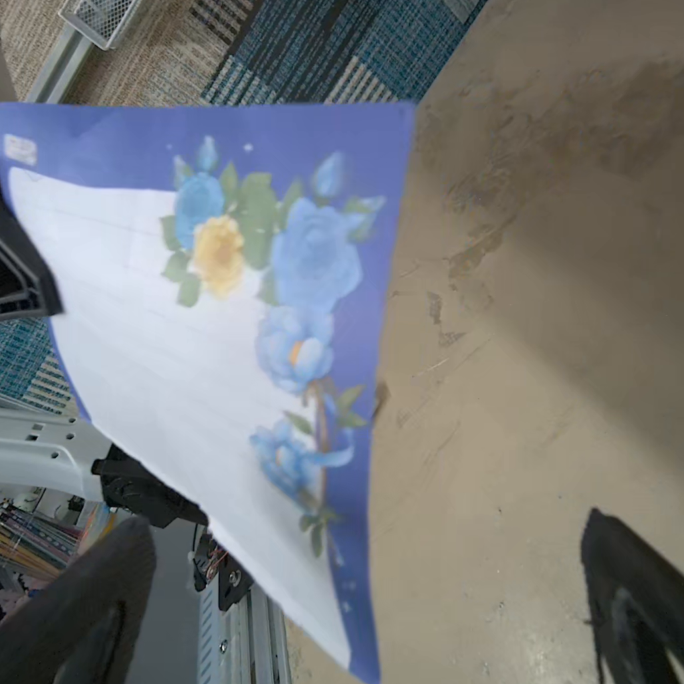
What left-right shift would put the TCP in line with the paper located at <207, 222> (cm)? No need to be exact.
left by 4
how far till the fingertips are even with the paper located at <207, 222>
I need it in cm. No need to be exact.
4
Looking at this wrist-camera photo, should the end effector go up or down to be pointed right at the paper located at <207, 222>?
up
